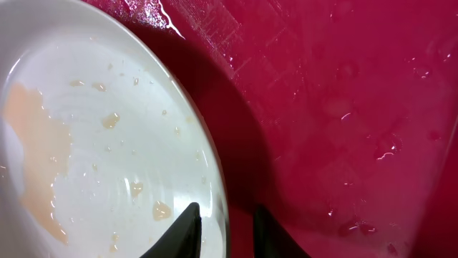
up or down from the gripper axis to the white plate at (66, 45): up
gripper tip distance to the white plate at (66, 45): 112 millimeters
